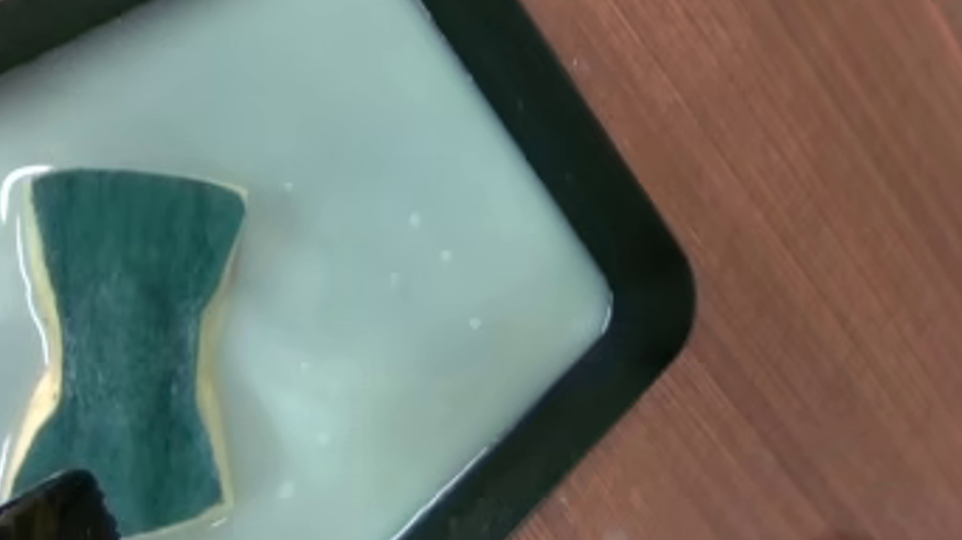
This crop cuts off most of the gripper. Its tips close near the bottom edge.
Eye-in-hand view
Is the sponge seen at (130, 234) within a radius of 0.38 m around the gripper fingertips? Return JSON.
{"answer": true}

